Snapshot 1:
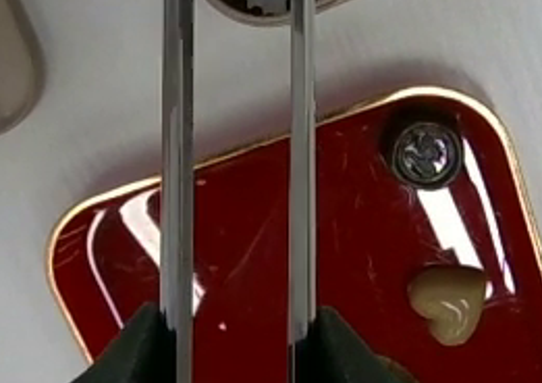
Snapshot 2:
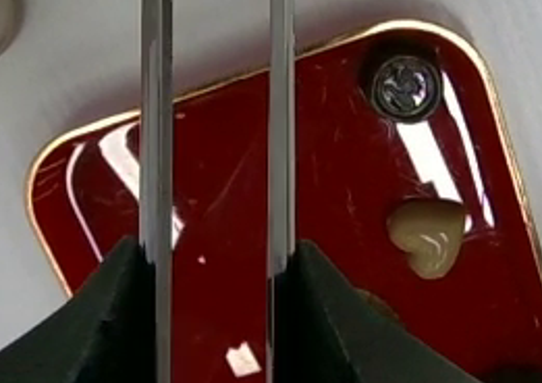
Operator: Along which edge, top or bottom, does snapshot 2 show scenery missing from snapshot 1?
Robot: bottom
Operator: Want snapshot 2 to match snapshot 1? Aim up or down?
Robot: up
